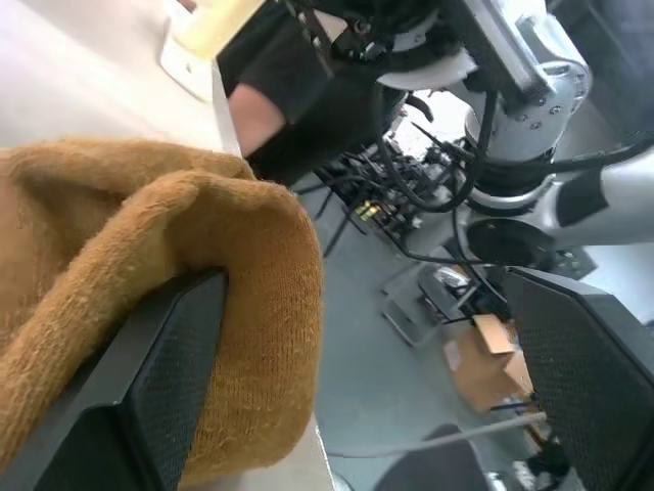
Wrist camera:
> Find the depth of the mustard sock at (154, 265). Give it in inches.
~3.0 inches
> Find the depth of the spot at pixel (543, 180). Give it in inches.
~10.6 inches
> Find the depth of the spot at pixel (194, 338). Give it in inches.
~3.1 inches
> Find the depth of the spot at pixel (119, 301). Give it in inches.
~2.6 inches
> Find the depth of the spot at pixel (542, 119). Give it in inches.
~8.6 inches
